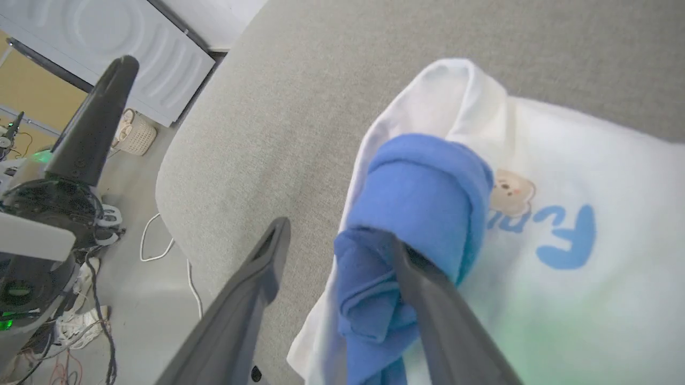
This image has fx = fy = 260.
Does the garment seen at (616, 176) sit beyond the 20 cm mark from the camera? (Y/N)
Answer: N.
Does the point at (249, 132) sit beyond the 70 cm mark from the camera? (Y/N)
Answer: N.
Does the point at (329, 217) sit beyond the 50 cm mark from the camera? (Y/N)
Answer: N.
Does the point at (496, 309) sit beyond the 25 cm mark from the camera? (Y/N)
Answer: N.
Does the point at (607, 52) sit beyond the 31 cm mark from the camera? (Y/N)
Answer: N.
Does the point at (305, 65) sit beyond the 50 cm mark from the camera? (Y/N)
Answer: N.
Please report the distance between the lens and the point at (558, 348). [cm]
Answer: 11.3
